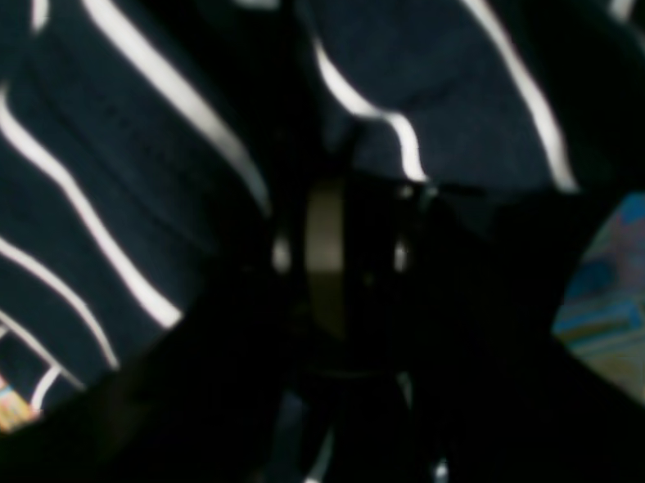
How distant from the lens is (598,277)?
0.10 metres

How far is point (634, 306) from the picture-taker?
0.10 m

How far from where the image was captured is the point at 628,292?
98 millimetres

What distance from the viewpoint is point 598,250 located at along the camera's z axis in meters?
0.10

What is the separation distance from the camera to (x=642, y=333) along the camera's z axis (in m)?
0.10

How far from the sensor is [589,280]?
9.8 cm
